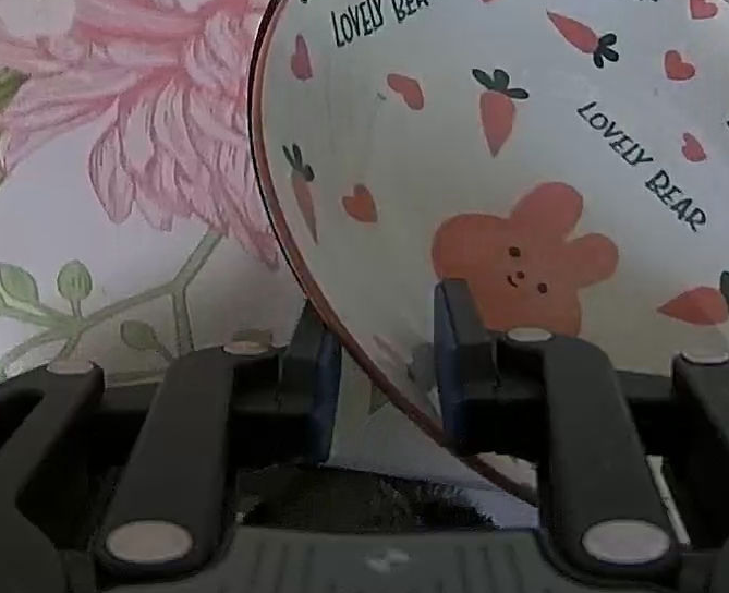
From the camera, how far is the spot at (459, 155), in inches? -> About 8.2 in from the camera.
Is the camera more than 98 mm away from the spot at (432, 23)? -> Yes.
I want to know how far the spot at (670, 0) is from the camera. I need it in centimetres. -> 24.2 cm or so.
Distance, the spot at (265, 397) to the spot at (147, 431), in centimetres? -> ~2.2 cm
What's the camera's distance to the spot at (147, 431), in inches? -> Roughly 3.3 in from the viewpoint.
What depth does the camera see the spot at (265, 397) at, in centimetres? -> I'd estimate 10.3 cm.
